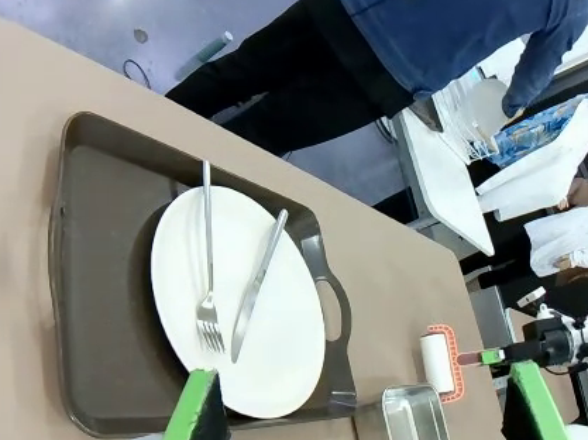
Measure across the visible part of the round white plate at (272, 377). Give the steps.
True span ≈ 25.2 cm
Edges: (186, 191), (289, 413)
Span in the image = sqrt((289 - 186)^2 + (413 - 191)^2) = 245 px
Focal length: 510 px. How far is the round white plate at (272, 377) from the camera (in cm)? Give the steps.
Depth = focal length * true span / span in the image = 510 * 25.2 / 245 = 52.5 cm
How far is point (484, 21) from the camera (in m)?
1.048
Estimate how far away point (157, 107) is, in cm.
54.2
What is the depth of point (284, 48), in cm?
117.1
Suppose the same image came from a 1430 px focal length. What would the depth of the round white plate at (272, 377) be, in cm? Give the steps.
Depth = focal length * true span / span in the image = 1430 * 25.2 / 245 = 147.1 cm
